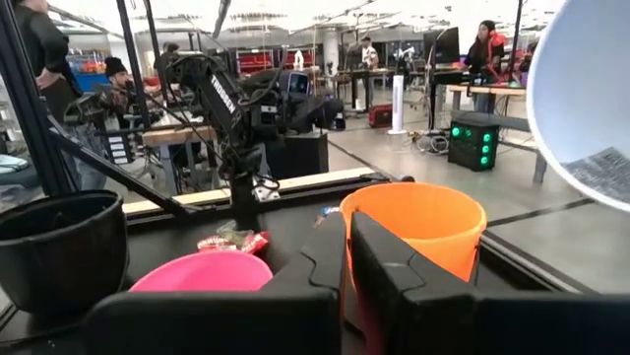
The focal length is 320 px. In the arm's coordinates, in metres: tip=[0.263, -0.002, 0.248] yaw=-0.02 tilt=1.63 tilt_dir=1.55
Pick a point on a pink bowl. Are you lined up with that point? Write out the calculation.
Pink bowl: pixel (226, 270)
Where the gripper would land if lowered straight down: below the picture
Error right in the picture ≈ -0.125 m
Error up in the picture ≈ 0.224 m
Picture right, in the arm's axes = (cos(yaw), sin(yaw)) = (cos(-0.02), sin(-0.02)) = (1.000, -0.020)
Picture up, in the arm's axes = (-sin(yaw), cos(yaw)) = (0.020, 1.000)
Move = error right × picture right + error up × picture up = -0.125 × (1.000, -0.020) + 0.224 × (0.020, 1.000) = (-0.121, 0.227) m
Target = tip + move = (0.263, -0.002) + (-0.121, 0.227) = (0.142, 0.225) m
Distance to move = √((-0.121)² + 0.227²) = 0.257 m
Lined up (within 0.02 m)? 0.257 ≥ 0.02, so no
